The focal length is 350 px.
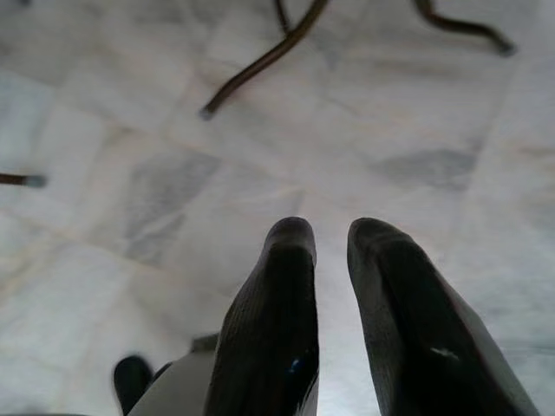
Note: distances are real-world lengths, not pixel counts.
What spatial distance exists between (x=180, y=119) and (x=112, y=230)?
0.278 meters

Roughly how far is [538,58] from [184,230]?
0.852 m

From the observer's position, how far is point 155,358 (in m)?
0.633

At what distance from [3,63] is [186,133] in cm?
50.7

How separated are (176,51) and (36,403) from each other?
765mm

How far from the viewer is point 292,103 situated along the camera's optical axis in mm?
762

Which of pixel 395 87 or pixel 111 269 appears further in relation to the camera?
pixel 395 87

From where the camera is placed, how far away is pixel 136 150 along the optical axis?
766 mm

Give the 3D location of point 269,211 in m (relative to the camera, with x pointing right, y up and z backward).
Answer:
(-0.019, -0.015, -0.678)

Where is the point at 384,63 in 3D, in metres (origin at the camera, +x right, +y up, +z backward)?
(0.239, 0.318, -0.793)

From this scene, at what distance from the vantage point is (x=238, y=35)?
0.810 meters

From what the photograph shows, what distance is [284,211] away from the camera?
0.676 metres

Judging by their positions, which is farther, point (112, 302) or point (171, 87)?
point (171, 87)

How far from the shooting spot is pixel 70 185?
0.760 meters

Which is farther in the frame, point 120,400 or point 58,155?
point 58,155

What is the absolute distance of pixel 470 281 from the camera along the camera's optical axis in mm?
618

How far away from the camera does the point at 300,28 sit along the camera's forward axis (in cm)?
57.6

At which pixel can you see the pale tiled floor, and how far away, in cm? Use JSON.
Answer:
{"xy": [130, 130], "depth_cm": 78.1}
